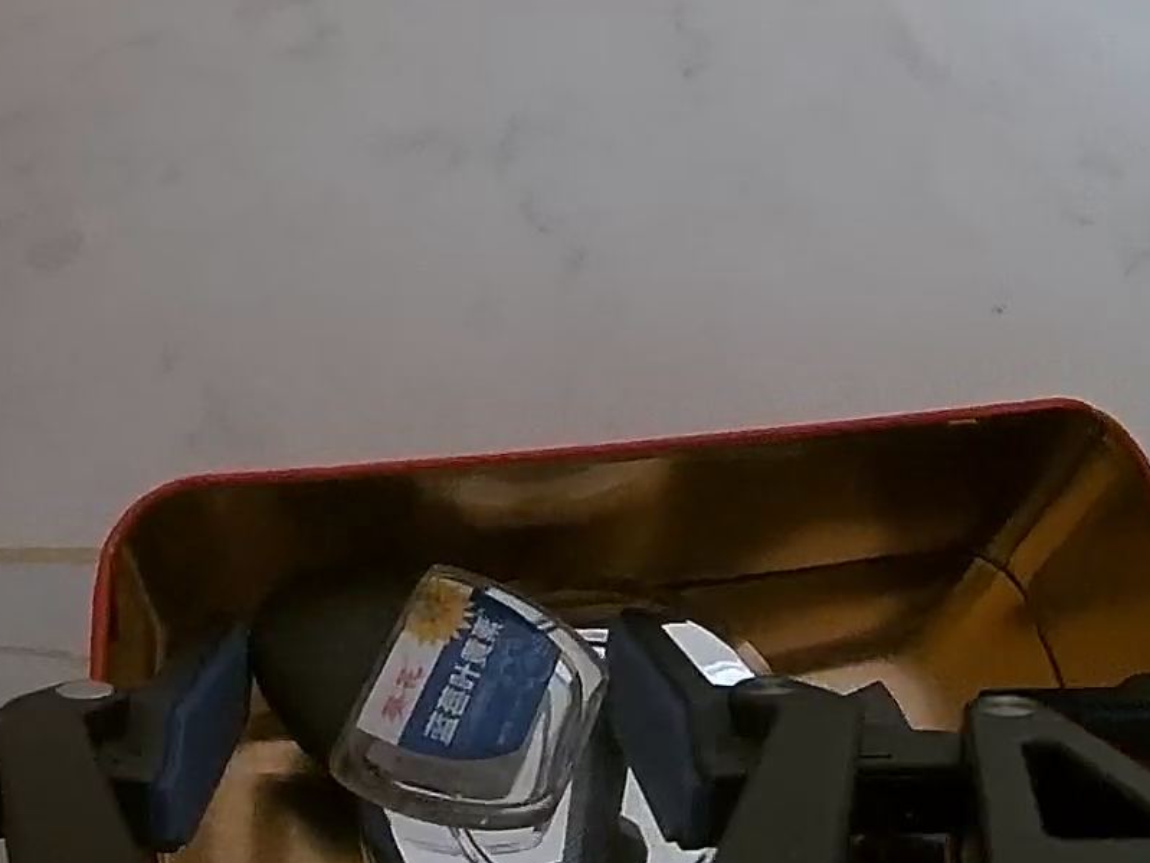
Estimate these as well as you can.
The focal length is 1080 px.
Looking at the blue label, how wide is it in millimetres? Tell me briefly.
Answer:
About 17 mm across.
